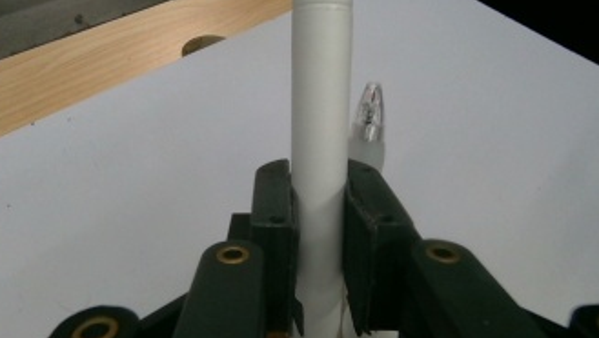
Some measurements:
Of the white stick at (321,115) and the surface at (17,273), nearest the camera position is the white stick at (321,115).
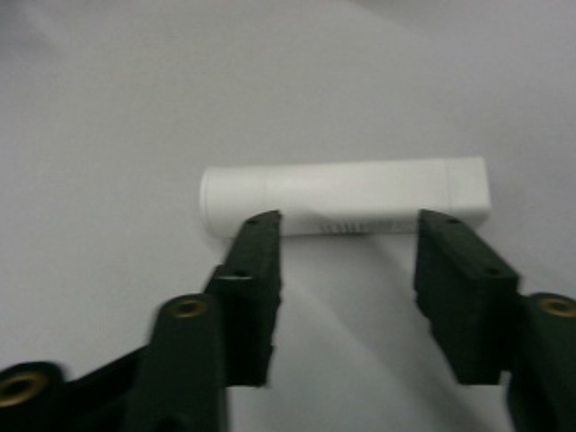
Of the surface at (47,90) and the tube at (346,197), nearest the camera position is the tube at (346,197).
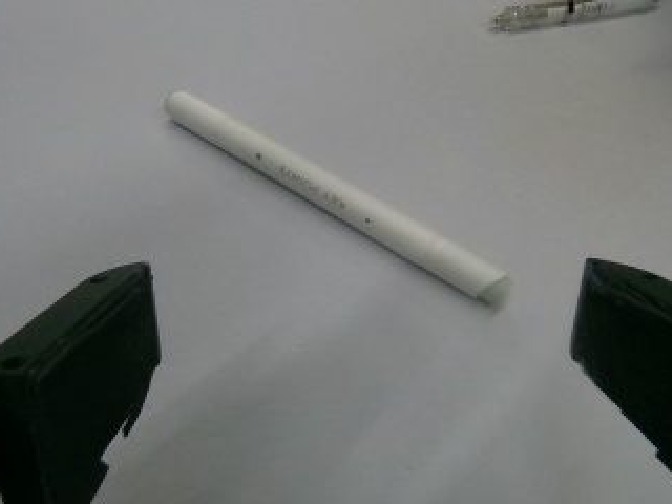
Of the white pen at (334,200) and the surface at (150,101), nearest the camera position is the white pen at (334,200).
